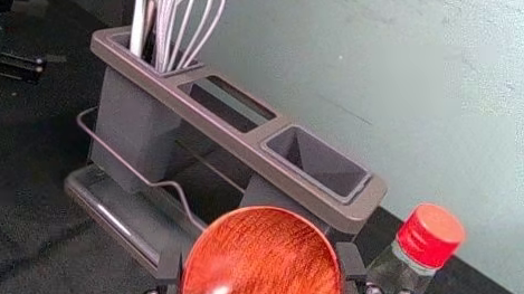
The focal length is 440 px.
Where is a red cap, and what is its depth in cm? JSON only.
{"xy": [431, 235], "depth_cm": 24.0}
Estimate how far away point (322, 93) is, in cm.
89.1
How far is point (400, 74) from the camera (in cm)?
79.1
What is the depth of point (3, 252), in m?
0.349
